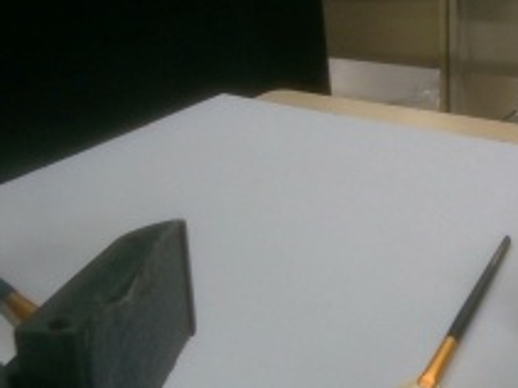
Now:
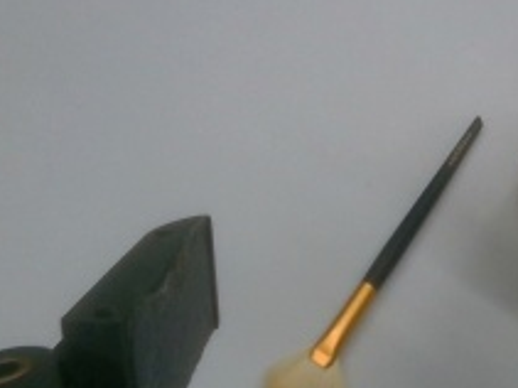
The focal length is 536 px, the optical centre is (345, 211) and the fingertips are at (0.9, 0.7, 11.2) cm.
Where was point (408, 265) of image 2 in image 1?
[478, 326]
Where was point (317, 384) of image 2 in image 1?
out of view
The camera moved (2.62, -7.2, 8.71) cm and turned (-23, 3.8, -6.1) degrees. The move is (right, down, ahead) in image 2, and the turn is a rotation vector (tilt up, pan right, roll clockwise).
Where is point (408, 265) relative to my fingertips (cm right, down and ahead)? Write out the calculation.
Same point in image 1: (478, 326)
Lens distortion: small
Corrected for the turn = (478, 326) rotated by (23, -3.8, 6.1) degrees = (438, 120)
Parallax in y = 120 − 265 = -145 px
Pixels from centre = 120 − 211 = -91 px
Depth = (focal length × move down − pixels from centre × move ahead) / parallax = (536 × (-7.2) − (-91) × 8.71) / (-145) = (-3859.2 − (-792.61)) / (-145) = -3066.59 / (-145) = 21.1 cm
Right of the camera = (x − centre x) × depth / focal length = (408 − 345) × 21.1 / 536 = 2.5 cm
Down from the camera = (y − centre y) × depth / focal length = (265 − 211) × 21.1 / 536 = 2.1 cm
Offset = (right, down, depth) − fingertips = (2.5, 2.1, 21.1) − (0.9, 0.7, 11.2) = (1.6, 1.4, 9.9) cm
Is that point where the fingertips would close? no
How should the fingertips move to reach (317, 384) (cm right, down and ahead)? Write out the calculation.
Same point in image 1: out of view, so can't triangulate
Estimated depth ≈ 17.6 cm
Right of the camera = (x − centre x) × depth / focal length = (317 − 345) × 17.6 / 536 = -0.9 cm
Down from the camera = (y − centre y) × depth / focal length = (384 − 211) × 17.6 / 536 = 5.7 cm
Offset = (right, down, depth) − fingertips = (-0.9, 5.7, 17.6) − (0.9, 0.7, 11.2) = (-1.8, 5.0, 6.4) cm
Is that point where the fingertips would close? no
